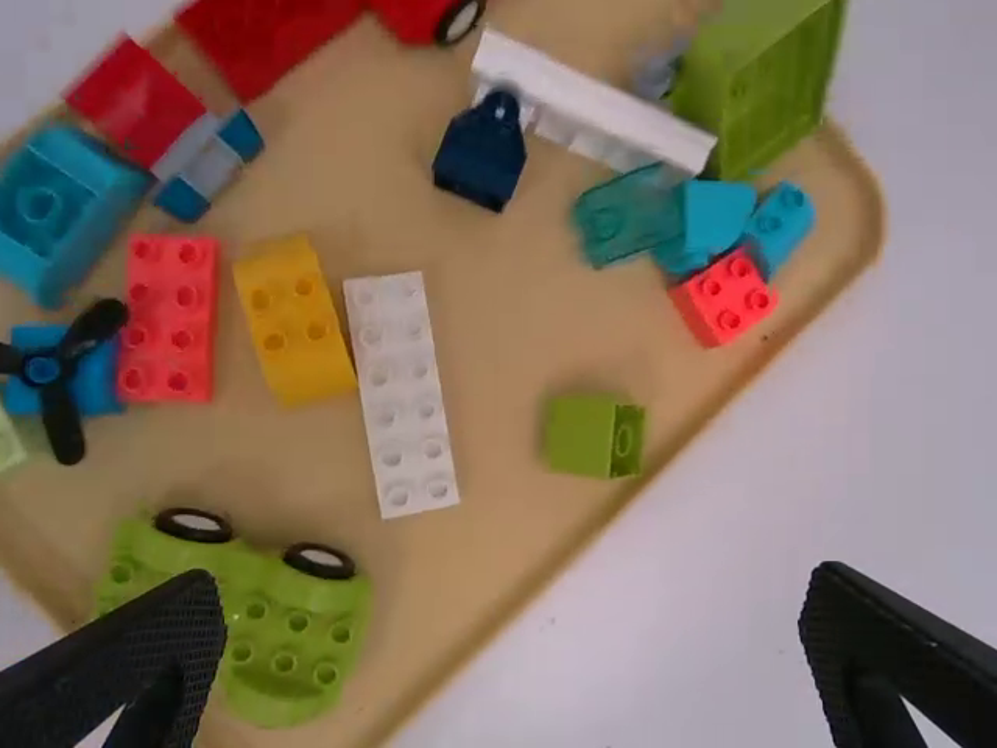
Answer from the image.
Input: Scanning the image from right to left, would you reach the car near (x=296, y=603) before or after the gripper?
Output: after
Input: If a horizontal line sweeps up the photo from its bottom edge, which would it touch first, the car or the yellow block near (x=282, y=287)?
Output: the car
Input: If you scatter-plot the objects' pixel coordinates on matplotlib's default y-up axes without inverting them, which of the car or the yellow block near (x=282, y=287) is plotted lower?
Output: the yellow block
